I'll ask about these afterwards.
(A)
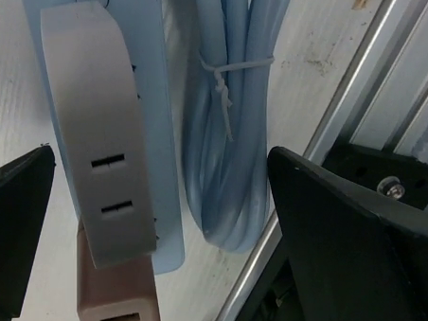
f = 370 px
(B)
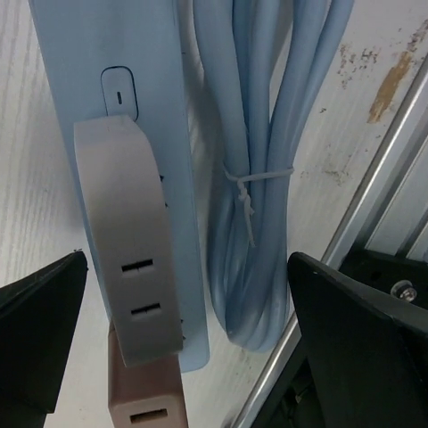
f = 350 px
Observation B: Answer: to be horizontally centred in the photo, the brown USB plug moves right.
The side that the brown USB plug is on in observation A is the left.
